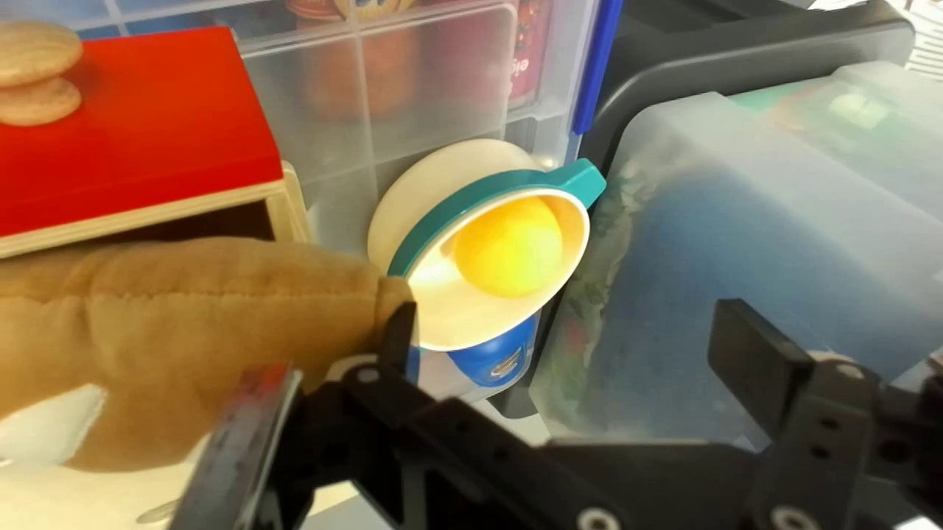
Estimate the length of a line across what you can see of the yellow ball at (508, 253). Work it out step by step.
Physical span ≈ 6.7 cm
Opposite edges: (463, 276), (560, 228)
Span in pixels = sqrt((560 - 463)^2 + (276 - 228)^2) = 108 px
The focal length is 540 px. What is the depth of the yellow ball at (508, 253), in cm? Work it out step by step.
Distance from the camera = focal length * physical span / span in pixels = 540 * 6.7 / 108 = 33.5 cm
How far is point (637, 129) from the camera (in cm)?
43.0
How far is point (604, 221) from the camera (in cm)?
48.6
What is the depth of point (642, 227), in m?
0.453
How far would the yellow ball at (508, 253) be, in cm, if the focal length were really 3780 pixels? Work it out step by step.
Distance from the camera = focal length * physical span / span in pixels = 3780 * 6.7 / 108 = 234.5 cm
